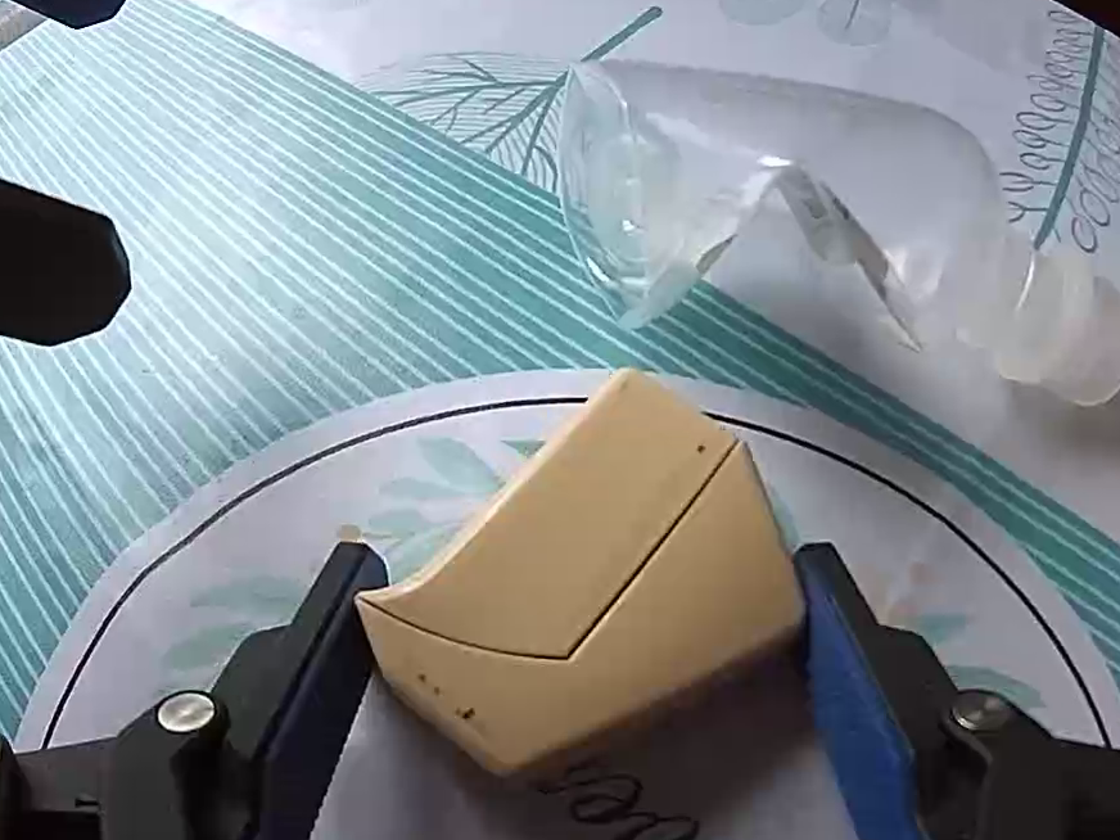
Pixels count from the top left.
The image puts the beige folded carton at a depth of four inches.
